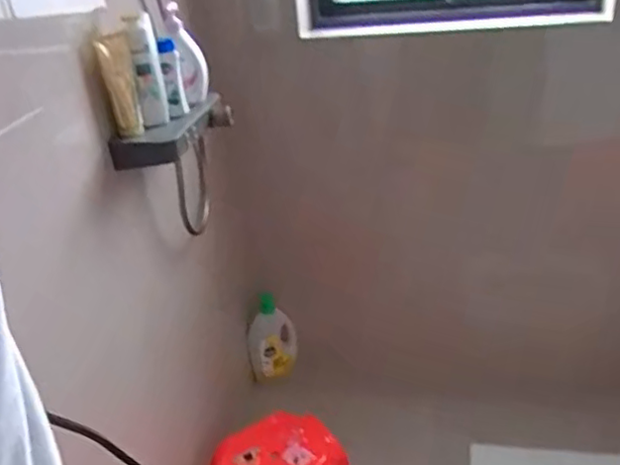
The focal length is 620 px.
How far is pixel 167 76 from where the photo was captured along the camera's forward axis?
1.27 m

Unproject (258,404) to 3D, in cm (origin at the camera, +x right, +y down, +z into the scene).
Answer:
(-18.4, 60.9, 219.9)

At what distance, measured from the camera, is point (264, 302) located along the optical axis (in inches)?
82.93

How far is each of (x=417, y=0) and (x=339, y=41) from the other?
244 millimetres

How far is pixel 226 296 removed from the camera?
2170 mm

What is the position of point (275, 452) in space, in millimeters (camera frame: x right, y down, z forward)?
(-86, 556, 1565)

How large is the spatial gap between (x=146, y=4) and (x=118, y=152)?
35.5cm

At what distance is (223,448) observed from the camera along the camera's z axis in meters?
1.59

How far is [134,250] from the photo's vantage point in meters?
1.58

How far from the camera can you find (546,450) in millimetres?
1773

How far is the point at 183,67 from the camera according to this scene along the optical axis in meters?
1.31

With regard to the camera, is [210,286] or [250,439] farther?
[210,286]

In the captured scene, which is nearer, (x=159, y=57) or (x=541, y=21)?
(x=159, y=57)

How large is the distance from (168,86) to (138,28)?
126mm

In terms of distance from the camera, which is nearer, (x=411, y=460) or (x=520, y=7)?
(x=520, y=7)

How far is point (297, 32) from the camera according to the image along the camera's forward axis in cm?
185.7

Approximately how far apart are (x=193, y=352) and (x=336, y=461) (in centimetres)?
90.3

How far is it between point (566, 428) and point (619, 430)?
0.570ft

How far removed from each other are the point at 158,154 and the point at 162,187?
239mm

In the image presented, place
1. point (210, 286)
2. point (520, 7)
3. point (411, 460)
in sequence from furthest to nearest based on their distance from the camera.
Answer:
point (210, 286)
point (411, 460)
point (520, 7)

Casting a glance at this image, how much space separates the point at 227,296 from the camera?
217.8 centimetres

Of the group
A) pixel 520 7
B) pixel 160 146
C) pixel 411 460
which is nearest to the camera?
pixel 160 146

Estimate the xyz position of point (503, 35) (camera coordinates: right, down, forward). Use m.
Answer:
(0.518, -0.528, 1.660)
